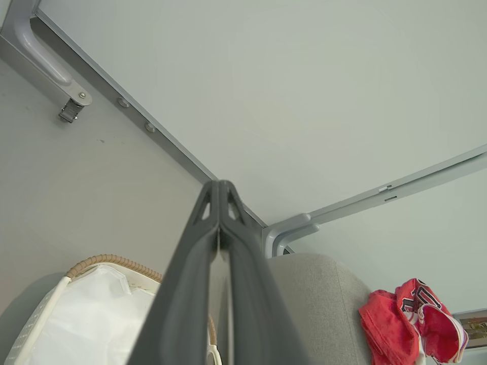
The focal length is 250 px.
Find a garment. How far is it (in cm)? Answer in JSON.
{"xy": [412, 330], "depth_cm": 44.8}
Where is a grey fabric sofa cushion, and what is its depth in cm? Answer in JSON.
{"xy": [324, 293], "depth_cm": 55.1}
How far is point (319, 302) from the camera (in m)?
0.539
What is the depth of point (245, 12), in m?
0.507
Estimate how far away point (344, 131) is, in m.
0.641
